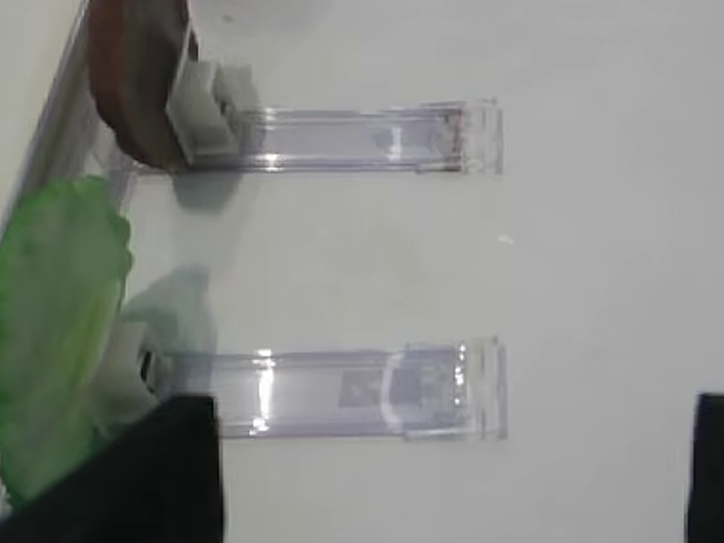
Q1. Depth to the meat patty at column 134, row 52, please.
A1. 0.365 m.

Q2. The point at column 170, row 18 — depth?
A2. 0.402 m.

Q3. the depth at the point at column 160, row 338?
A3. 0.382 m.

